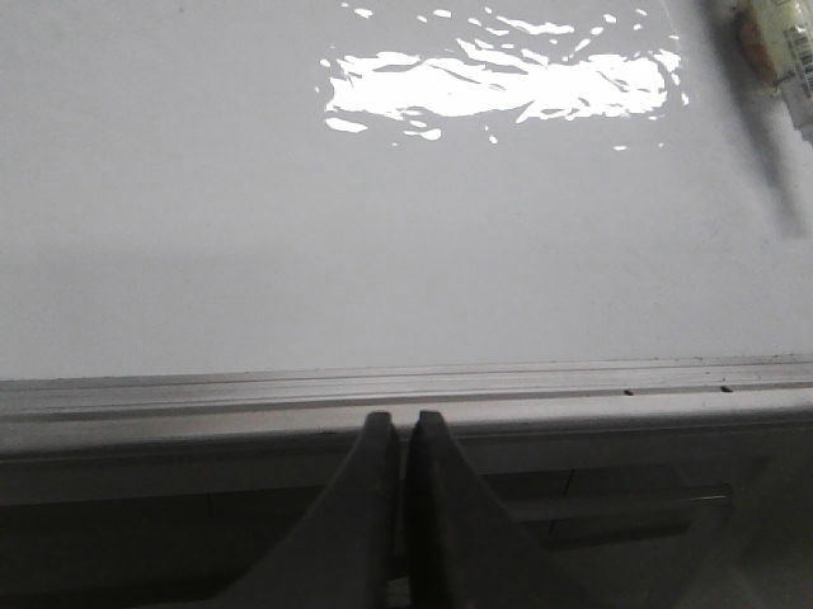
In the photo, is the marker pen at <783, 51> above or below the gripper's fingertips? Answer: Above
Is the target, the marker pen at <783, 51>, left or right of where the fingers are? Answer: Right
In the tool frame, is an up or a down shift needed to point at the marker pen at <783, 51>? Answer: Up
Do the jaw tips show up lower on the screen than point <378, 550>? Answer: No
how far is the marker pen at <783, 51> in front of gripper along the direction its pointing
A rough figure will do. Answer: 0.13 metres
